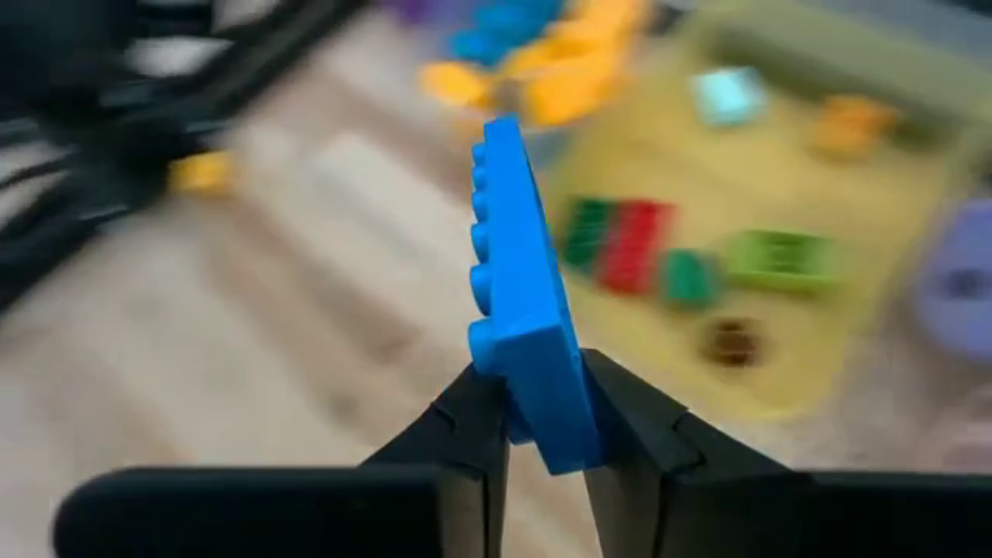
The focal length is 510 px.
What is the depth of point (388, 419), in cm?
33.8
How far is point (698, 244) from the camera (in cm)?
34.8
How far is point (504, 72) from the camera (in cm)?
36.2
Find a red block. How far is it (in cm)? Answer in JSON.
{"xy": [642, 217], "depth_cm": 34.3}
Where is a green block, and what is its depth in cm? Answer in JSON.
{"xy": [780, 261], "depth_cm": 31.2}
